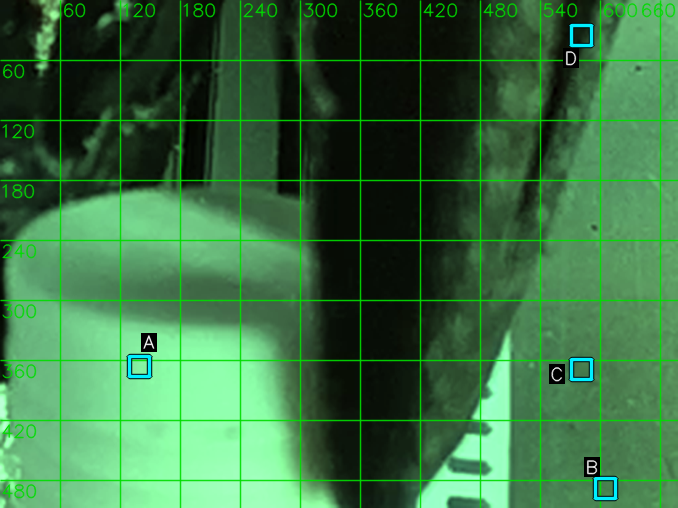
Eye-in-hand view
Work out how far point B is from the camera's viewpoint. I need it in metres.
0.29 m
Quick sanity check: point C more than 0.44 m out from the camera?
no
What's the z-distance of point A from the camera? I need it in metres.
0.04 m
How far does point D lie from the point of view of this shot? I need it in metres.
0.05 m
